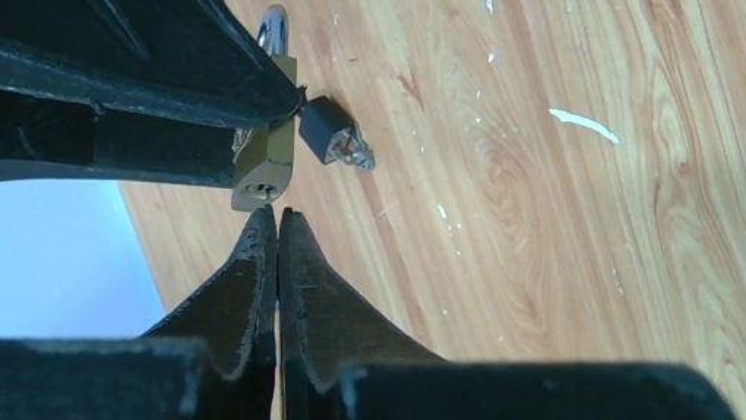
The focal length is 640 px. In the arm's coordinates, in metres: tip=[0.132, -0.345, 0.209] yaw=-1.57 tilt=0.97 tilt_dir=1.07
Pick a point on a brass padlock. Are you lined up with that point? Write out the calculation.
Brass padlock: pixel (264, 147)
Where the gripper would land if it went straight down: (655, 60)
Offset right in the picture ≈ -0.013 m
Offset up in the picture ≈ 0.013 m, ignoring height (the point only appears below the landing spot because of the viewpoint)
Picture right, in the arm's axes = (cos(yaw), sin(yaw)) = (cos(-1.57), sin(-1.57)) = (0.001, -1.000)
Picture up, in the arm's axes = (-sin(yaw), cos(yaw)) = (1.000, 0.001)
Move = offset right × picture right + offset up × picture up = -0.013 × (0.001, -1.000) + 0.013 × (1.000, 0.001) = (0.013, 0.013) m
Goal = tip + move = (0.132, -0.345) + (0.013, 0.013) = (0.145, -0.332) m
Distance to move = √(0.013² + 0.013²) = 0.018 m
Lined up (within 0.02 m)? 0.018 < 0.02, so yes
